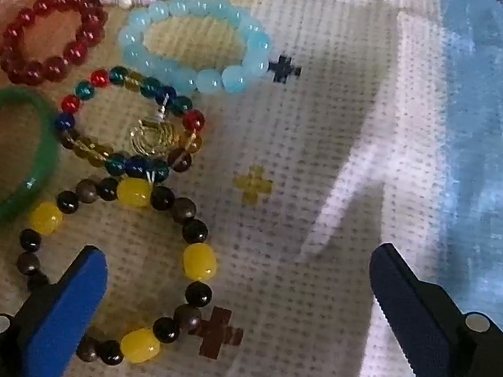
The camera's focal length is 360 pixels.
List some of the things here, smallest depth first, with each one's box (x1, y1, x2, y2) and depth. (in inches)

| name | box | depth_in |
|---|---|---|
| multicolored bead bracelet | [16, 177, 217, 365] | 4.9 |
| multicolored bead bracelet | [54, 66, 206, 183] | 5.7 |

